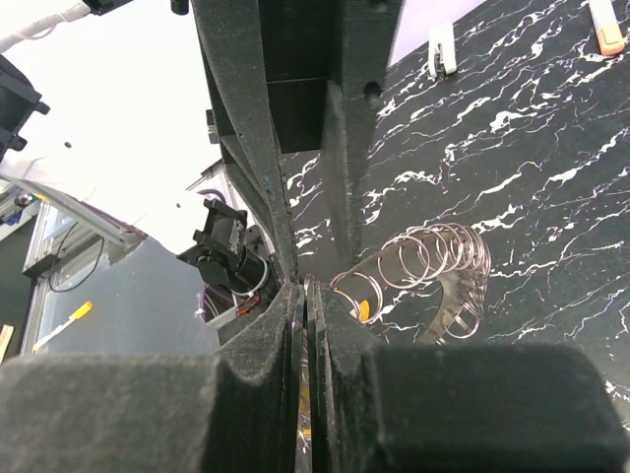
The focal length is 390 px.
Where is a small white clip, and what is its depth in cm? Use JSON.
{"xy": [443, 61], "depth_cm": 60.3}
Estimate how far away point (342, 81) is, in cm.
15.0
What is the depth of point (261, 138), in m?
0.15
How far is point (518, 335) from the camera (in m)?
0.38
